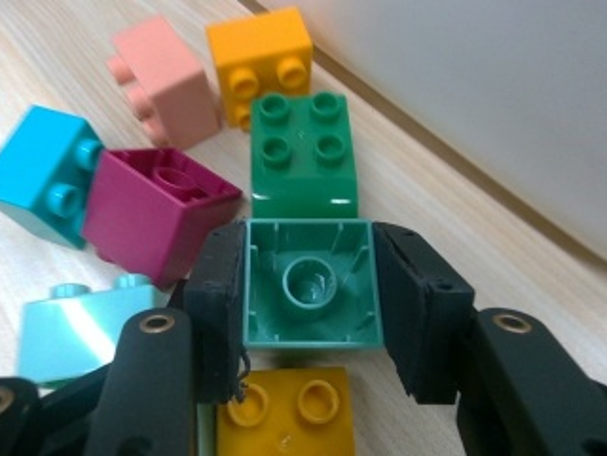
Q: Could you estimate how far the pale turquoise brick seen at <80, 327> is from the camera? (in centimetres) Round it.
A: 9
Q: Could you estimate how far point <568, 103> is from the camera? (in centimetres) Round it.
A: 10
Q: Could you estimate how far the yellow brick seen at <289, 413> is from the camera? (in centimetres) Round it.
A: 9
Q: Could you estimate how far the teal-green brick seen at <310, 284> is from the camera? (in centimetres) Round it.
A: 10
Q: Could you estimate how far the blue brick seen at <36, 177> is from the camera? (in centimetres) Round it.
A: 11
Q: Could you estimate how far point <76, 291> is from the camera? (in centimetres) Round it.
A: 10
